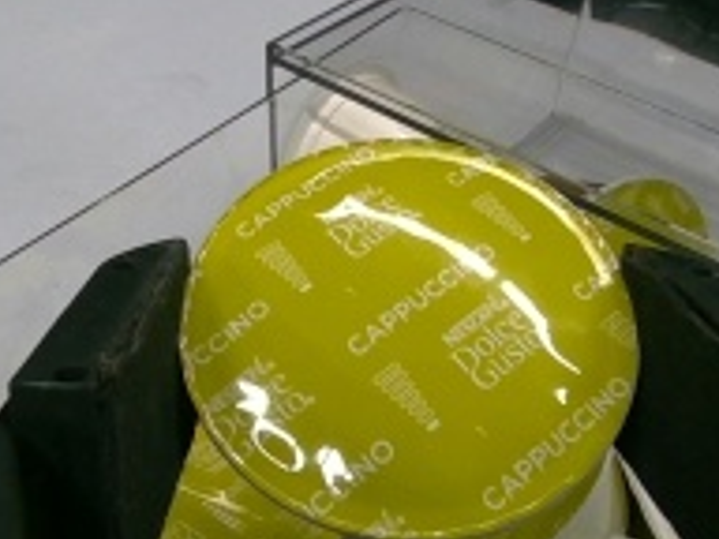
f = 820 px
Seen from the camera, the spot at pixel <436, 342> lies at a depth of 3.2 inches.
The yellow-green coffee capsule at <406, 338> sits 3.2 inches from the camera.
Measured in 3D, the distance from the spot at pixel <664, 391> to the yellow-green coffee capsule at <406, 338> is 1.1 inches.
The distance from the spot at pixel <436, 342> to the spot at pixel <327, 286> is 0.5 inches.
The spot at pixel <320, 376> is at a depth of 3.2 inches.
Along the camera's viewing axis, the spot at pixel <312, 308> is 3.3 inches out.
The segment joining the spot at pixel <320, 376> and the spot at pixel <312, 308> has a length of 0.3 inches.
